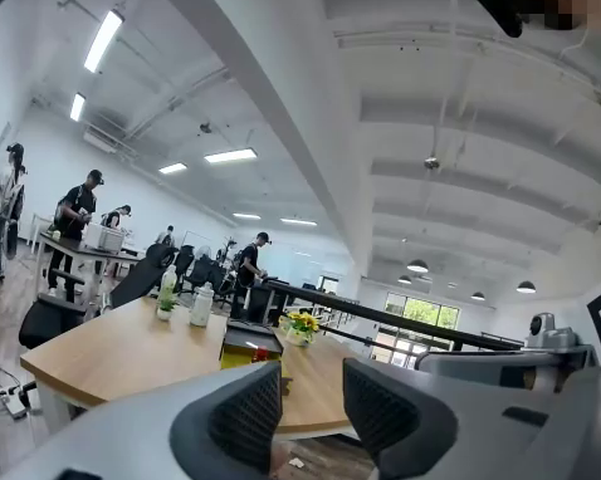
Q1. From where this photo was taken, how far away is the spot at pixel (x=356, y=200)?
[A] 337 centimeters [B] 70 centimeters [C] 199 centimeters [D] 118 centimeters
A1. [A]

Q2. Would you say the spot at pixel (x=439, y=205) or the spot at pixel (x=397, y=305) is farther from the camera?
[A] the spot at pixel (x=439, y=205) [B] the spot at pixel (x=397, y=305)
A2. [B]

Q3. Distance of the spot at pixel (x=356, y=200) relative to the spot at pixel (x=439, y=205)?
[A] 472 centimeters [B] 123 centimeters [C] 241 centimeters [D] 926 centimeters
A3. [C]

